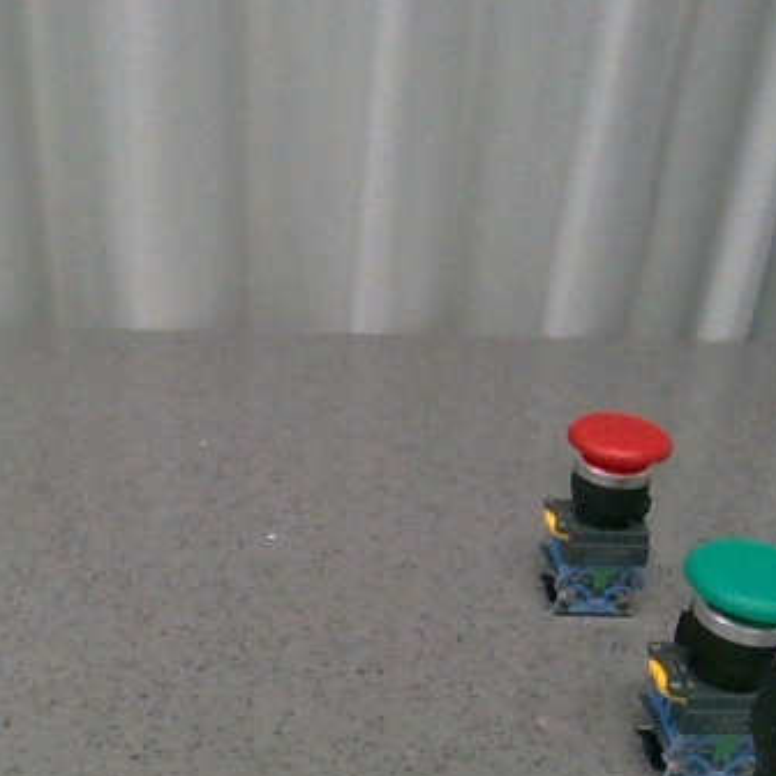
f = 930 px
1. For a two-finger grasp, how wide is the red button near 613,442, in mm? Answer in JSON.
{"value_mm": 37}
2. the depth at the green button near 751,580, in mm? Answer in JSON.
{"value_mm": 268}
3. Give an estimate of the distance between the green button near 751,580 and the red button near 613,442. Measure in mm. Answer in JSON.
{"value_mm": 90}
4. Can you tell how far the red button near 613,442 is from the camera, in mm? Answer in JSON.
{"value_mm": 345}
